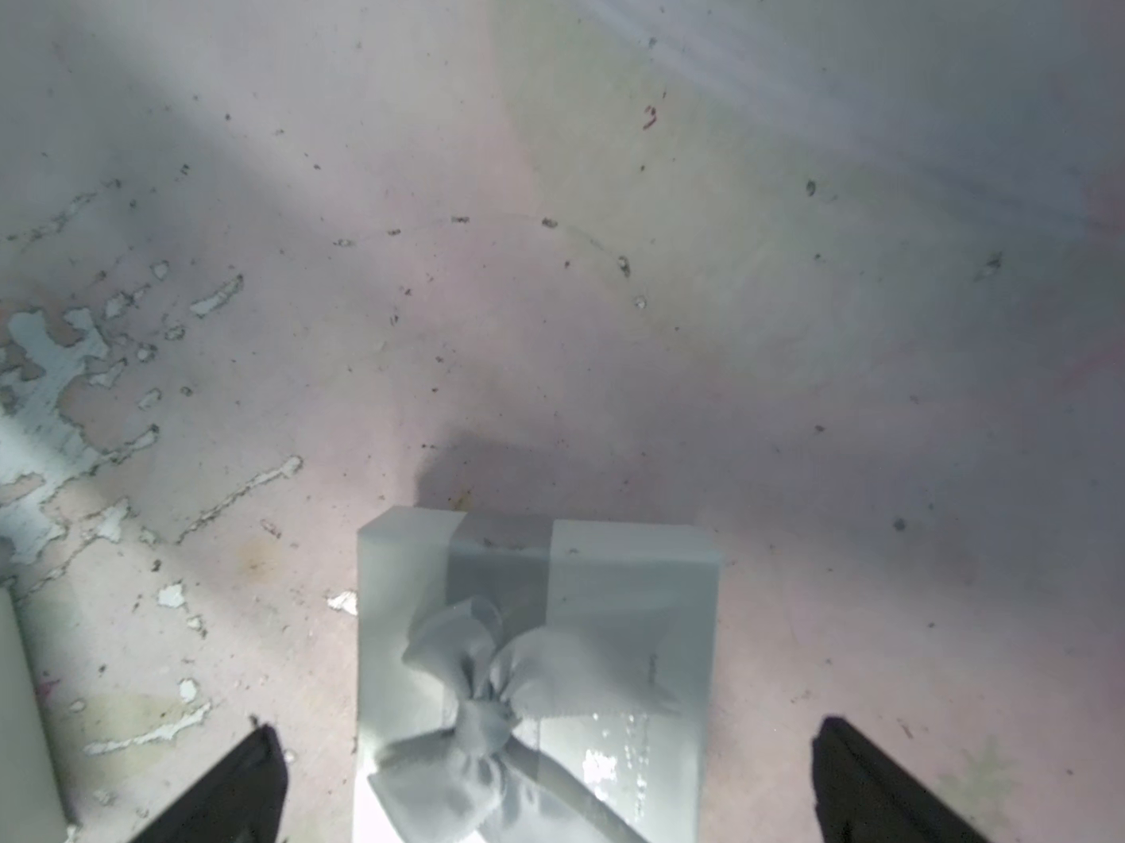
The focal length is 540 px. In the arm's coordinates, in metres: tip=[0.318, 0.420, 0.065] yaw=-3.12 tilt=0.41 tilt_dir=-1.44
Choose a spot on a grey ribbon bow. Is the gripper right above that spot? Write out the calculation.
Grey ribbon bow: at (477, 713)
Going straight down, the gripper lands at: (541, 717)
Error right in the picture ≈ -0.012 m
Error up in the picture ≈ 0.002 m
Picture right, in the arm's axes = (cos(yaw), sin(yaw)) = (cos(-3.12), sin(-3.12)) = (-1.000, -0.022)
Picture up, in the arm's axes = (-sin(yaw), cos(yaw)) = (0.022, -1.000)
Move = error right · picture right + error up · picture up = -0.012 · (-1.000, -0.022) + 0.002 · (0.022, -1.000) = (0.012, -0.002) m
Target = tip + move = (0.318, 0.420) + (0.012, -0.002) = (0.330, 0.418) m
Length of the move = √(0.012² + (-0.002)²) = 0.012 m
Lined up (within 0.02 m)? 0.012 < 0.02, so yes
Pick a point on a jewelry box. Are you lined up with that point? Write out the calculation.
Jewelry box: at (533, 573)
Going straight down, the gripper lands at: (541, 717)
Error right in the picture ≈ -0.001 m
Error up in the picture ≈ 0.025 m
Picture right, in the arm's axes = (cos(yaw), sin(yaw)) = (cos(-3.12), sin(-3.12)) = (-1.000, -0.022)
Picture up, in the arm's axes = (-sin(yaw), cos(yaw)) = (0.022, -1.000)
Move = error right · picture right + error up · picture up = -0.001 · (-1.000, -0.022) + 0.025 · (0.022, -1.000) = (0.002, -0.025) m
Target = tip + move = (0.318, 0.420) + (0.002, -0.025) = (0.320, 0.395) m
Length of the move = √(0.002² + (-0.025)²) = 0.025 m
Lined up (within 0.02 m)? 0.025 ≥ 0.02, so no
